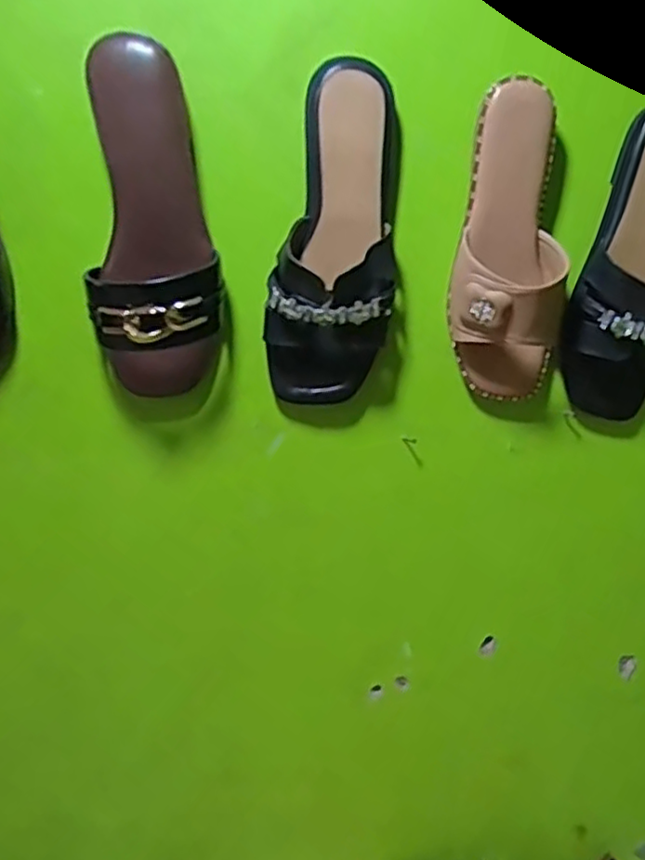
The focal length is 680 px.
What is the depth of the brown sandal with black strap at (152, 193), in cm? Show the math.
Opposite edges: (154, 39), (154, 397)
Physical size ~ 25.4 cm
Apparent size = 397 - 39 = 358 px
Depth = focal length * physical size / apparent size = 680 * 25.4 / 358 = 48.2 cm
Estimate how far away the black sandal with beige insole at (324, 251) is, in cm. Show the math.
Opposite edges: (373, 64), (310, 404)
Physical size ~ 25.9 cm
Apparent size = sqrt((373 - 310)**2 + (404 - 64)**2) = 346 px
Depth = focal length * physical size / apparent size = 680 * 25.9 / 346 = 50.9 cm
